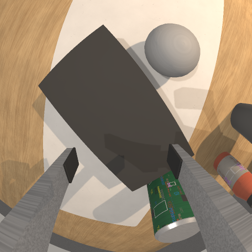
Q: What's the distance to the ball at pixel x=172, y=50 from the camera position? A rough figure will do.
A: 11 centimetres.
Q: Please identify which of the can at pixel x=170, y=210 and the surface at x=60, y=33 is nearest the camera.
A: The can at pixel x=170, y=210.
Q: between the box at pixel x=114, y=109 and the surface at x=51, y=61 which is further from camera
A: The surface at x=51, y=61.
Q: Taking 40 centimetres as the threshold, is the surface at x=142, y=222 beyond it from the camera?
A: No.
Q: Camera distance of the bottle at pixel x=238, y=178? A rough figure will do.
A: 15 centimetres.
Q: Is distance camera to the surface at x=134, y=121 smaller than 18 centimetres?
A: Yes.
